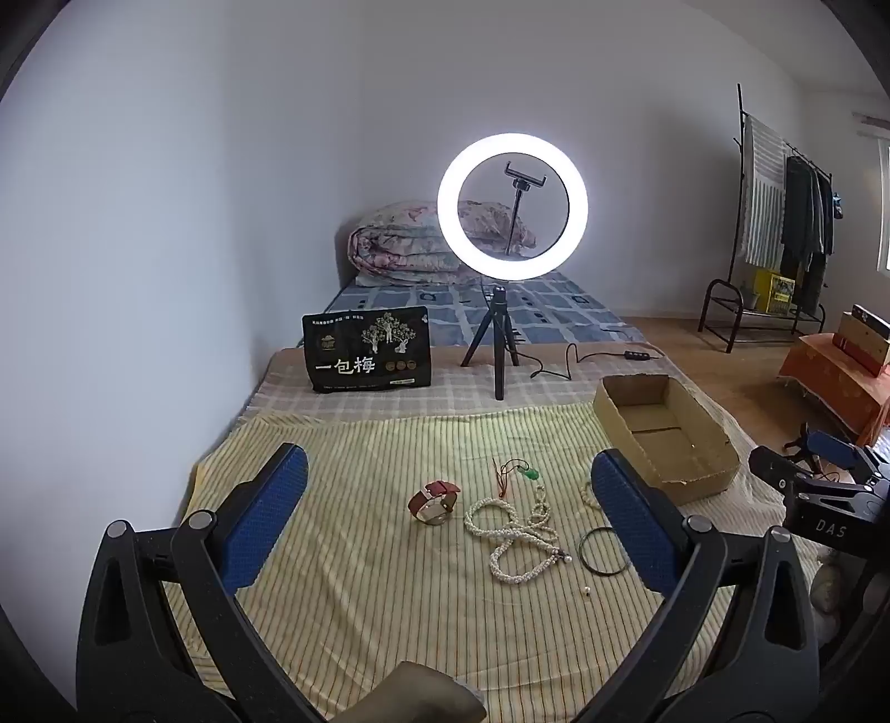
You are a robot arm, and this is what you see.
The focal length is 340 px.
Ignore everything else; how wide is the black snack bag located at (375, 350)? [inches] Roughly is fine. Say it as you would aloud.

Six inches.

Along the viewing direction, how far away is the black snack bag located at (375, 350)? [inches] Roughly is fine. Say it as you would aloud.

Twenty-four inches.

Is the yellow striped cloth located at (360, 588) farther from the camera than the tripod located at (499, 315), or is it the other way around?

The tripod.

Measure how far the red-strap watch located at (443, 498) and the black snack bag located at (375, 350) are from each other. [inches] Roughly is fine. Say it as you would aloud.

Thirteen inches.

